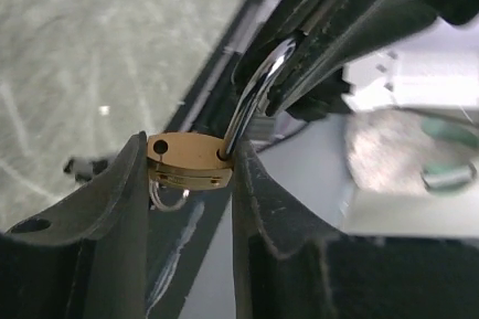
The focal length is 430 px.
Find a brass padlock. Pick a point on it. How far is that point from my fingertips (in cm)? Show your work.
Where the fingertips would meet: at (197, 149), depth ~ 14.9 cm
Brass padlock: at (185, 161), depth ~ 14.1 cm
Forward = object depth - fingertip depth = 14.1 - 14.9 = -0.8 cm
Right of the fingertips ~ -0.4 cm
Down from the fingertips ~ 0.3 cm
Total distance = sqrt(forward**2 + right**2 + down**2) = sqrt((-0.8)**2 + (-0.4)**2 + 0.3**2) = 0.9 cm
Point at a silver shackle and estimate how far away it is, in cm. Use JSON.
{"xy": [266, 73], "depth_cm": 10.6}
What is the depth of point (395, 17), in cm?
13.8
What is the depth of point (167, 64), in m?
0.460
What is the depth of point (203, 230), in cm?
50.8
